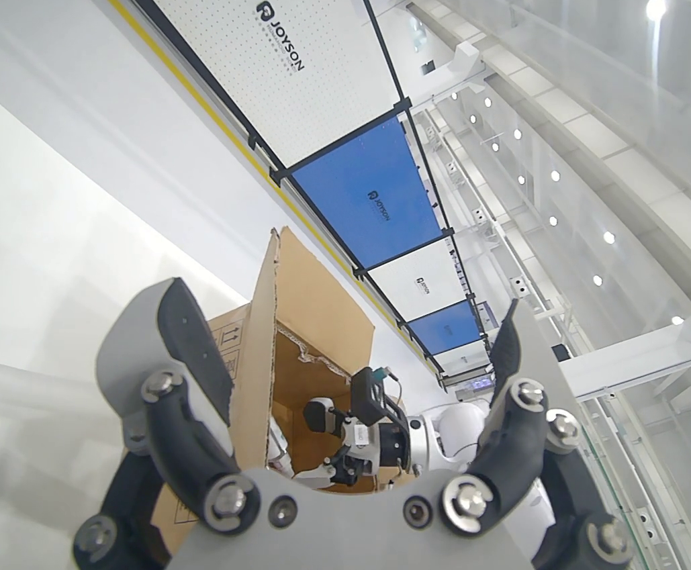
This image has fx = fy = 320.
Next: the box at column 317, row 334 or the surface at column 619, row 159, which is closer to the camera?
box at column 317, row 334
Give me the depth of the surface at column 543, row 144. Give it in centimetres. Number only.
755.5
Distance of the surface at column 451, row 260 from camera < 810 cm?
yes
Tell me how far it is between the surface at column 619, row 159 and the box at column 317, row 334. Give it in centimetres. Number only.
841.0
